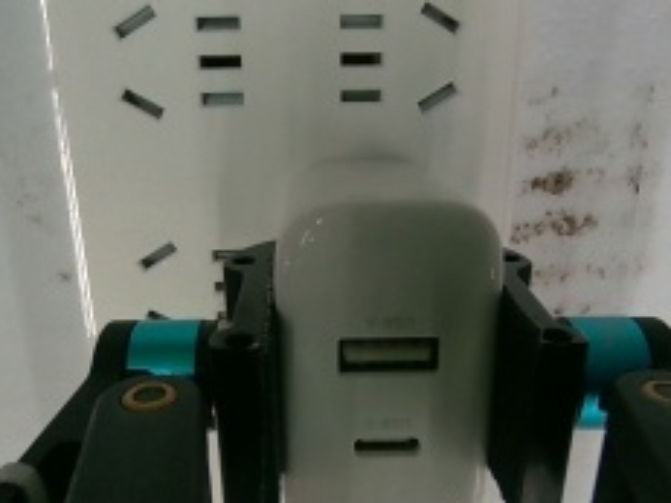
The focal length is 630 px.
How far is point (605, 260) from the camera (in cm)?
16.1
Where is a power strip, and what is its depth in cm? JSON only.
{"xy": [286, 68], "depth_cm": 11.3}
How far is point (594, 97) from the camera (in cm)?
14.7
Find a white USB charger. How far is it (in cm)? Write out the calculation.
Pixel: (387, 385)
Edge pixels: (286, 370), (492, 370)
Size in the image = 492 - 286 = 206 px
Actual size ≈ 3.0 cm
Depth = focal length * actual size / size in the image = 630 * 3.0 / 206 = 9.2 cm
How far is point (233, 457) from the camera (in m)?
0.09
